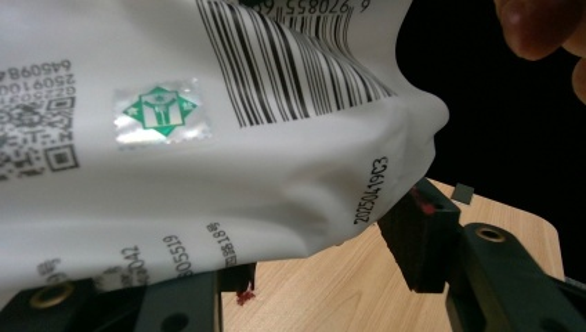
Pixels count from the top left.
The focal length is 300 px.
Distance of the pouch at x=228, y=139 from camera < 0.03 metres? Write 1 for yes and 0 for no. 0
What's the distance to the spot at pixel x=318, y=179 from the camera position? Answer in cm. 6.5 centimetres
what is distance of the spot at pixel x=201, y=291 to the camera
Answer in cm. 5.7 centimetres
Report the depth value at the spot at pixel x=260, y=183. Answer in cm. 6.2 centimetres
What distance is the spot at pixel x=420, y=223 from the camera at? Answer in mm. 78 millimetres
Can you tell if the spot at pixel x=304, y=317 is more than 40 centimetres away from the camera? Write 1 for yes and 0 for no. 0
